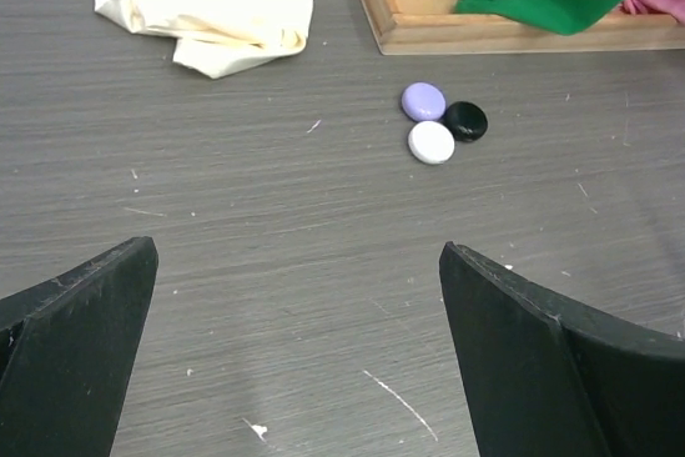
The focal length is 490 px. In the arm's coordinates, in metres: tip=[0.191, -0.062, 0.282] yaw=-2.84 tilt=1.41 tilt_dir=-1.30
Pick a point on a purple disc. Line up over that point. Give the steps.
Purple disc: pixel (423, 103)
Going straight down, the gripper lands at: (233, 385)
Error right in the image: about 0.183 m
Error up in the image: about 0.292 m
Image right, in the arm's axes = (cos(yaw), sin(yaw)) = (cos(-2.84), sin(-2.84)) = (-0.955, -0.297)
Image up, in the arm's axes = (-sin(yaw), cos(yaw)) = (0.297, -0.955)
Move = error right * image right + error up * image up = 0.183 * (-0.955, -0.297) + 0.292 * (0.297, -0.955) = (-0.088, -0.333) m
Target = tip + move = (0.191, -0.062) + (-0.088, -0.333) = (0.103, -0.395) m
Length of the move = sqrt((-0.088)^2 + (-0.333)^2) = 0.344 m
Already lined up (within 0.02 m)? 0.344 >= 0.02, so no
